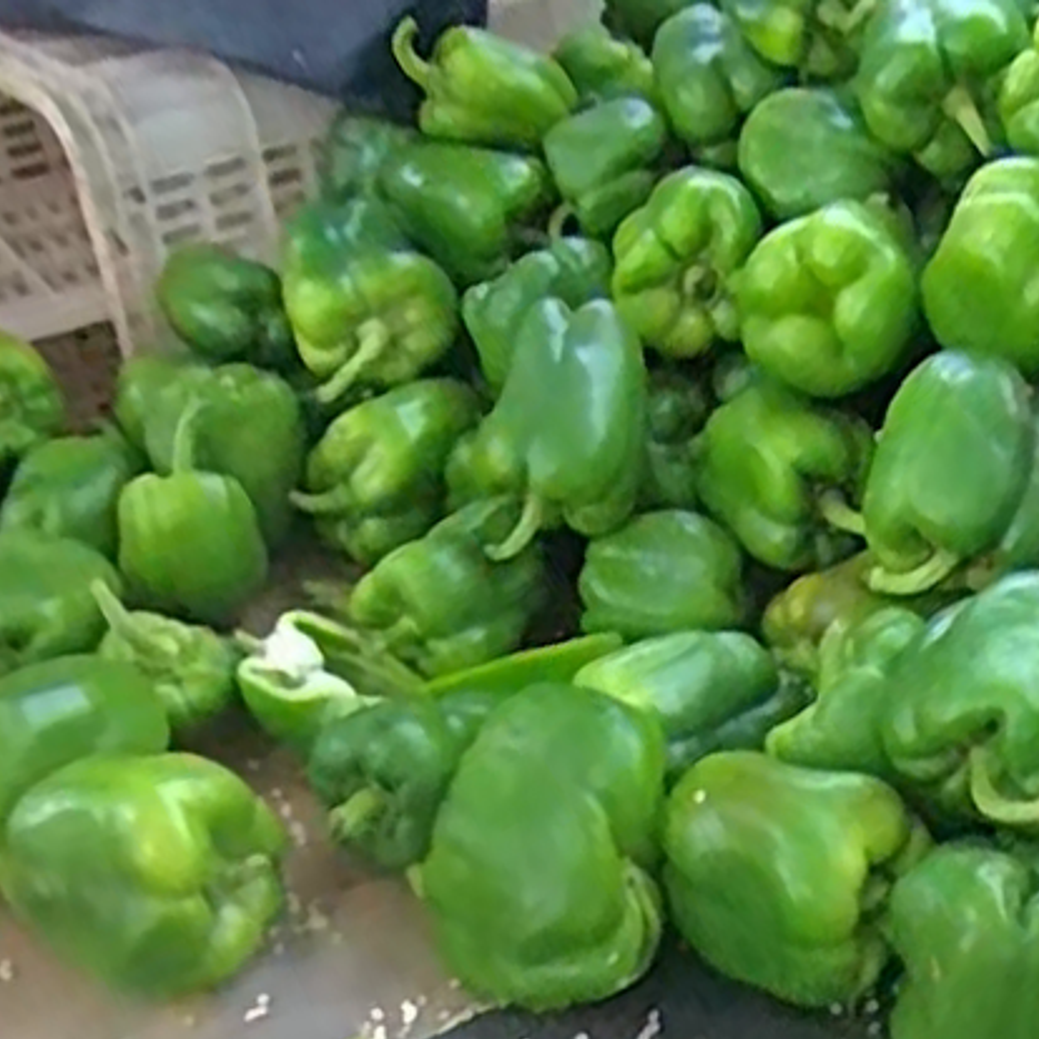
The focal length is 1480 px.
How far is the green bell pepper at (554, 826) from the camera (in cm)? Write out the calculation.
Edge pixels: (537, 683), (537, 1010)
Physical size: about 13.5 cm
Size in pixels = 1010 - 683 = 327 px
Depth = focal length * physical size / size in pixels = 1480 * 13.5 / 327 = 61.1 cm
